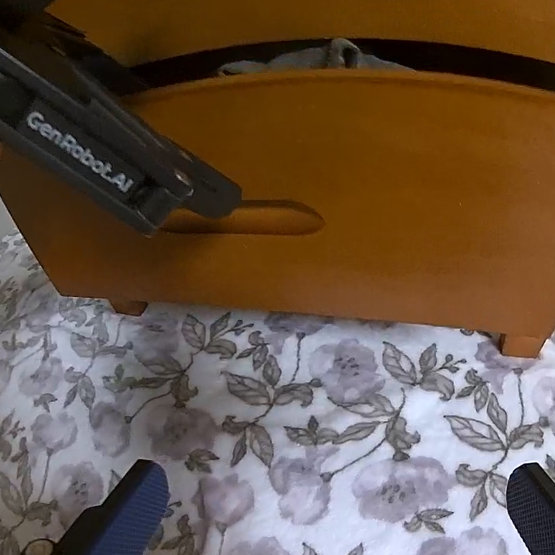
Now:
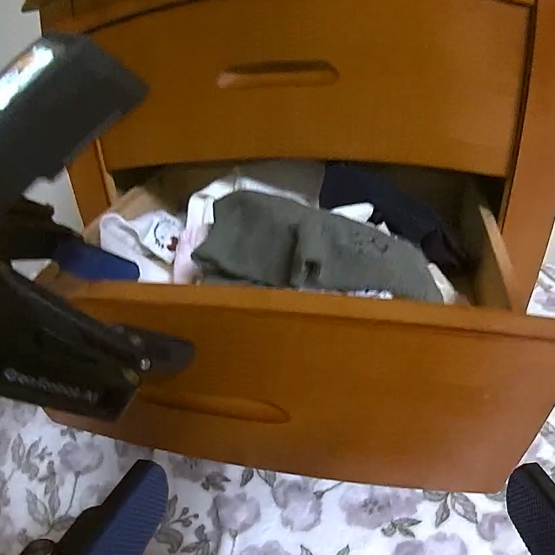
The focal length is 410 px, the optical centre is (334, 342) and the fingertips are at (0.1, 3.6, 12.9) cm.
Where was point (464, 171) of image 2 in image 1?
[516, 54]
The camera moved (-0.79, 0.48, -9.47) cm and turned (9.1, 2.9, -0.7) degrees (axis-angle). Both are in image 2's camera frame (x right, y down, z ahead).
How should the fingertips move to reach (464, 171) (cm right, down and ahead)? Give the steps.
Match in image 1: (516, 54)
Lens distortion: too large to triangulate
Depth ≈ 30.1 cm
Right of the camera ≈ 10.7 cm
Down from the camera ≈ -14.0 cm
Offset = (right, down, depth) − fingertips = (10.7, -14.0, 30.1) − (0.1, 3.6, 12.9) = (10.6, -17.6, 17.2) cm
Between the fingers? no
